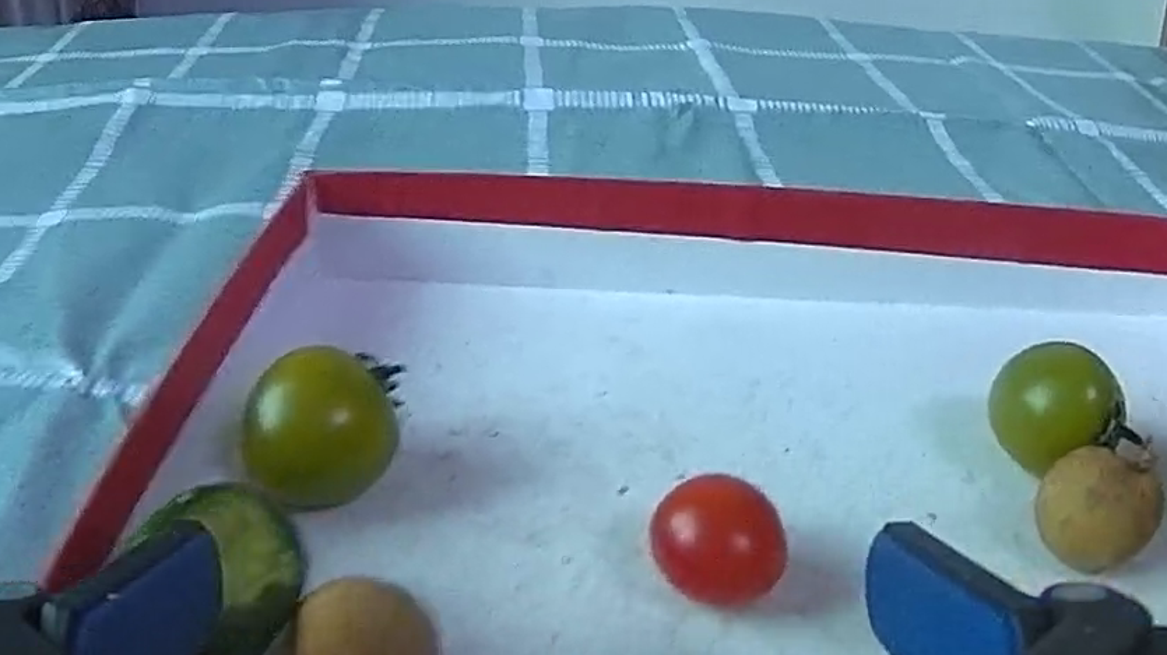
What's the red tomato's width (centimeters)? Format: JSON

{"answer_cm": 2.6}

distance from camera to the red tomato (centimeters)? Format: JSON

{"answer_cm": 19.3}

